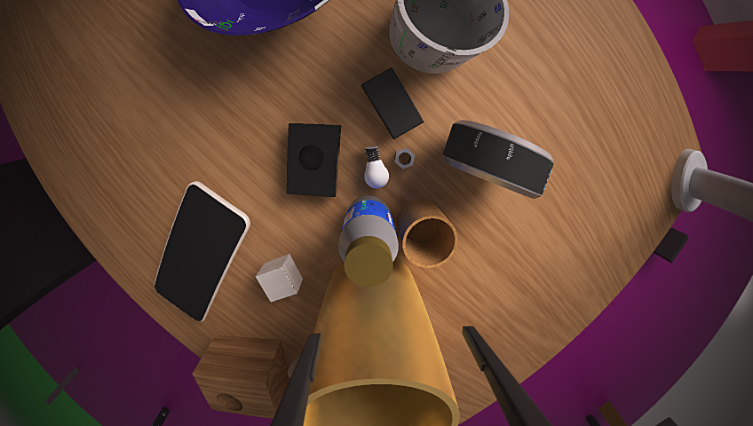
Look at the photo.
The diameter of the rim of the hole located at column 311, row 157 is 0.8 inches.
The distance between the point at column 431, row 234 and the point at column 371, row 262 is 4.3 inches.
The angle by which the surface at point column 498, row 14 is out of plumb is 0 deg.
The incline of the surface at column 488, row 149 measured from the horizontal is 35 deg.
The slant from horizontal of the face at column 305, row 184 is 0 deg.
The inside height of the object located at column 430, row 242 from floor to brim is 1.9 inches.
